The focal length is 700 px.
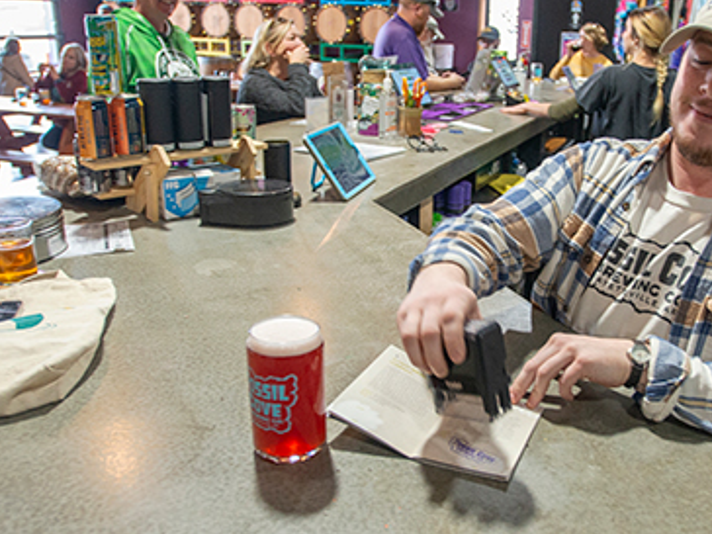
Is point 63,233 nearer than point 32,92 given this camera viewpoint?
Yes

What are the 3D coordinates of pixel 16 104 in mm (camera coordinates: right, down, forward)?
(-3464, -1702, 7899)

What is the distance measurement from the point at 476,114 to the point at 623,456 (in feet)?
13.3

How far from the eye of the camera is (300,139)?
3846 millimetres

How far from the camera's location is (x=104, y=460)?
1.11 m

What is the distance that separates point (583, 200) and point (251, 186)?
125cm

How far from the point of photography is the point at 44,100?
819 centimetres

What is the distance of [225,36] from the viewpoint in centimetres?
1255

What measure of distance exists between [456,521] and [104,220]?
70.0 inches

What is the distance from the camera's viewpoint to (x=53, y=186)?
2.69 meters

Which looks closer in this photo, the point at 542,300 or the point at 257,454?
the point at 257,454

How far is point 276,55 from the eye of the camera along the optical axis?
461 cm

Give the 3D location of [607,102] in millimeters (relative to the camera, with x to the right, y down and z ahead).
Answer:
(1676, -1094, 4441)

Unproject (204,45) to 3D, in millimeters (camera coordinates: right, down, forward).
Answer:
(-2391, -3618, 11881)

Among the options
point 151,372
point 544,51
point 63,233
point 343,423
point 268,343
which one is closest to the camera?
point 268,343

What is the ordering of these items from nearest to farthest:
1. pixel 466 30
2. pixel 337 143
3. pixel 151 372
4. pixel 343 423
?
1. pixel 343 423
2. pixel 151 372
3. pixel 337 143
4. pixel 466 30

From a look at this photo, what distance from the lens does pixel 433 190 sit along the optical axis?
10.1ft

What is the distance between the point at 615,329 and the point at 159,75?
2783mm

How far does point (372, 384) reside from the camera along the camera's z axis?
1.24m

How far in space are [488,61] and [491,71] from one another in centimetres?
23

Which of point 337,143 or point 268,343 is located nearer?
point 268,343

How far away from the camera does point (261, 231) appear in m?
2.31

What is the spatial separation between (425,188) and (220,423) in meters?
1.96
